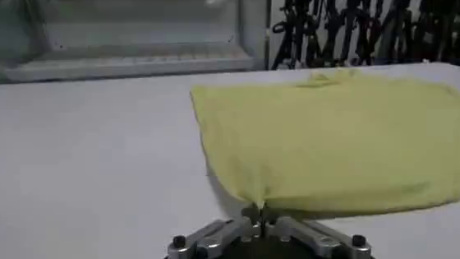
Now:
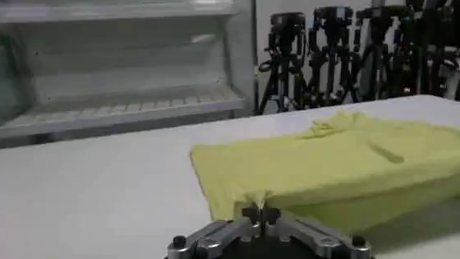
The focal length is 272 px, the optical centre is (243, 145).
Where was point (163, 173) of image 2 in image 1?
[163, 112]
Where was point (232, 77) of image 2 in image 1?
[244, 38]
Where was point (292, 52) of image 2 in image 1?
[309, 12]
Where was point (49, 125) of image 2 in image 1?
[60, 71]
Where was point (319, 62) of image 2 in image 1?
[335, 25]
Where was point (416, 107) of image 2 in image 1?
[428, 73]
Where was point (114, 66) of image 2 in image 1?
[125, 17]
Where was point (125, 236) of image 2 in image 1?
[122, 158]
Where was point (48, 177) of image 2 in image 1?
[54, 109]
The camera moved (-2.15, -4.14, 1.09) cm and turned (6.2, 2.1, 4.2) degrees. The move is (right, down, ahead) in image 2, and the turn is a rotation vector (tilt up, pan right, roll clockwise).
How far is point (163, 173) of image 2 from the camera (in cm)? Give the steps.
Match in image 1: (163, 112)
Lens distortion: small
With the camera's turn undone = (163, 112) rotated by (-6.2, -2.1, -4.2) degrees = (151, 148)
Disparity in y = 148 − 173 = -25 px
Pixels from centre = 148 − 145 = 3 px
Depth = (focal length × move down − pixels from centre × move ahead) / disparity = (272 × (-4.14) − 3 × 1.09) / (-25) = (-1126.08 − 3.27) / (-25) = -1129.35 / (-25) = 45.2 cm
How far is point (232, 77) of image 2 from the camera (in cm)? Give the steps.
Match in image 1: (244, 38)
Lens distortion: small
With the camera's turn undone = (244, 38) rotated by (-6.2, -2.1, -4.2) degrees = (228, 71)
Disparity in y = 71 − 77 = -6 px, too small to triangulate
Depth ≈ 125.8 cm
